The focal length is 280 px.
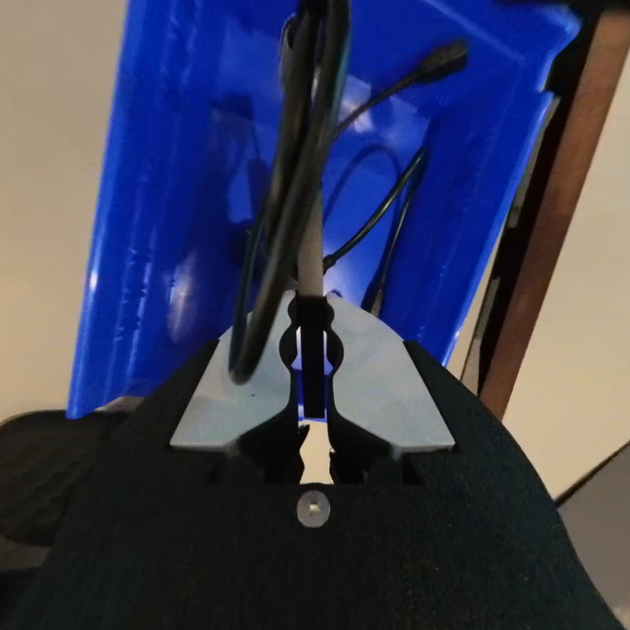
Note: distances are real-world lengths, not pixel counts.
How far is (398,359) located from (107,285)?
145 mm

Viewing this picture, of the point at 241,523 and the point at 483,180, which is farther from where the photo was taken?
the point at 483,180

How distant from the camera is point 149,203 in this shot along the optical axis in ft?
0.520

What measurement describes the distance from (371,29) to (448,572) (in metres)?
0.266

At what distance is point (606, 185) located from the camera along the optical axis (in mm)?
230

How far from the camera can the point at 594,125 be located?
0.223 metres

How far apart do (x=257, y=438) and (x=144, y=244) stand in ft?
0.492

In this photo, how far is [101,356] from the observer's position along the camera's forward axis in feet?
0.500

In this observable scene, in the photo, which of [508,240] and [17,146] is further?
[508,240]

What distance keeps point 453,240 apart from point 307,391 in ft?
0.489

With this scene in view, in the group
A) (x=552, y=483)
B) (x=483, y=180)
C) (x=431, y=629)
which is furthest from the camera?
(x=552, y=483)

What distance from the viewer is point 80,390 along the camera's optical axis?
0.143 metres

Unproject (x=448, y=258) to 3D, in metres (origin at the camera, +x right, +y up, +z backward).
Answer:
(0.094, 0.039, -0.196)

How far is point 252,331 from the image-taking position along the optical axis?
7.0cm

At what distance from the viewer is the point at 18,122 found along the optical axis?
192 millimetres

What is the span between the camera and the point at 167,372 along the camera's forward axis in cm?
21.2

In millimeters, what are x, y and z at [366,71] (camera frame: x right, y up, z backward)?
(39, 184, -213)
